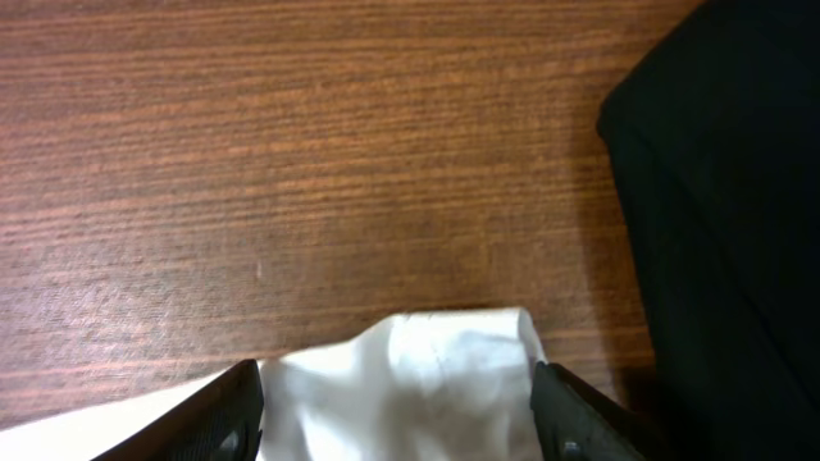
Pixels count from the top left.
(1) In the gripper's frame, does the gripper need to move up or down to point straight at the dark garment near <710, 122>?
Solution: Up
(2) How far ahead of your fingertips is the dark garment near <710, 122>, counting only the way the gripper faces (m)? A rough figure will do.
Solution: 0.03 m
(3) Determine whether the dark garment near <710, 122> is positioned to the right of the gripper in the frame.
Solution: Yes
